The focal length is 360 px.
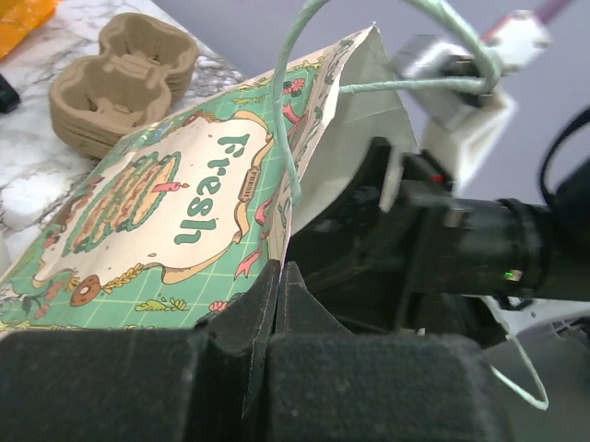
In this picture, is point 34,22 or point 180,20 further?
point 180,20

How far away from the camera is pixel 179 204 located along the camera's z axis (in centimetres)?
20.6

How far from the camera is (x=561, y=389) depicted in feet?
1.710

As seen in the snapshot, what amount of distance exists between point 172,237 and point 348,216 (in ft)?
0.350

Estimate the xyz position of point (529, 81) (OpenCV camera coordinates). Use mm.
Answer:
(305, -189, 469)

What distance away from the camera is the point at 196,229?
0.192m

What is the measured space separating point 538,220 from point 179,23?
2.350ft

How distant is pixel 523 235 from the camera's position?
0.188m

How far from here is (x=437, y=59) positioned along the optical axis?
156 mm

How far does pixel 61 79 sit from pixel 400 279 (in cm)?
37.7

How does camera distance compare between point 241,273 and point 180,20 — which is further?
point 180,20

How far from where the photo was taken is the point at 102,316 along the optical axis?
6.83 inches

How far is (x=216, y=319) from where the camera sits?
8.8cm

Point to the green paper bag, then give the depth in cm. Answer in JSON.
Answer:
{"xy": [175, 230], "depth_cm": 19.5}

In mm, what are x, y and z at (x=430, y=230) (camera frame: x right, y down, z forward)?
(59, 2, 159)

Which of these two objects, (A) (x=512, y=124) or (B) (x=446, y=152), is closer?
(B) (x=446, y=152)

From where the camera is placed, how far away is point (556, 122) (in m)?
0.483

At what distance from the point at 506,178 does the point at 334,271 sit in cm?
49.0
